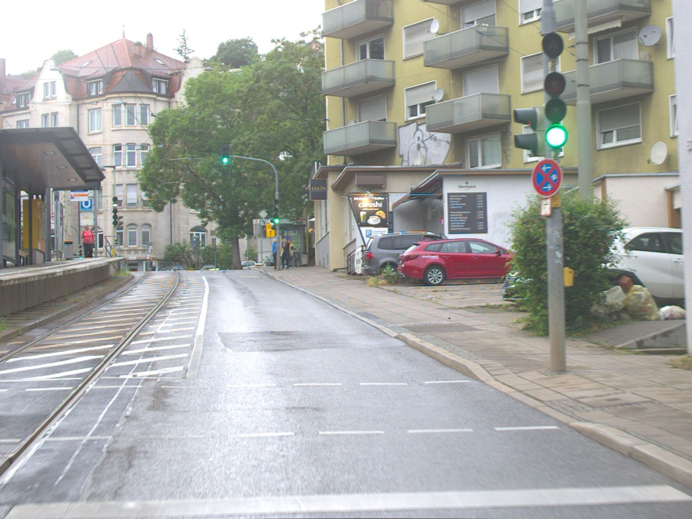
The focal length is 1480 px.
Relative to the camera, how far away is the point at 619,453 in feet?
33.6

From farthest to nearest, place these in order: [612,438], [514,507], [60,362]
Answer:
1. [60,362]
2. [612,438]
3. [514,507]

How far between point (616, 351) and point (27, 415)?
28.4 ft

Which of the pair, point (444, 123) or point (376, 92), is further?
point (376, 92)

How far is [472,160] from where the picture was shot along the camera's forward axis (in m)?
62.6

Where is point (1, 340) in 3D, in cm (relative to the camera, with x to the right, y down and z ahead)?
(-507, 118, 2188)

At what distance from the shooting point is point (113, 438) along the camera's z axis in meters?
11.4

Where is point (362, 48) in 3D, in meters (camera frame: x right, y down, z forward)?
(0.78, -9.86, 69.81)

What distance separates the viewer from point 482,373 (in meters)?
16.4

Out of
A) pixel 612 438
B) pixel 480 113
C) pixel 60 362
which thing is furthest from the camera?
pixel 480 113

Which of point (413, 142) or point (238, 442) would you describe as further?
point (413, 142)

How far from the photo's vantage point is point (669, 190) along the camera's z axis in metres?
42.3

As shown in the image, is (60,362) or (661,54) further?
(661,54)

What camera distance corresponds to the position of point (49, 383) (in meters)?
15.9

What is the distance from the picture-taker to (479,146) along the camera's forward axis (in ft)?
204

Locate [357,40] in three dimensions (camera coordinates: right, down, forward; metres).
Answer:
(0.57, -10.28, 70.14)

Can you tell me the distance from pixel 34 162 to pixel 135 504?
35.0m

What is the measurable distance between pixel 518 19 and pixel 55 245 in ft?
74.1

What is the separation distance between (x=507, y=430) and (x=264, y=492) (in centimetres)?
323

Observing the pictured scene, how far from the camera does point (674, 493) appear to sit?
864 cm

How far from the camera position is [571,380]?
15.0 meters

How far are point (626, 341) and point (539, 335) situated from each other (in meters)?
1.71

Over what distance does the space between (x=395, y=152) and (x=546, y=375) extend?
52196 millimetres
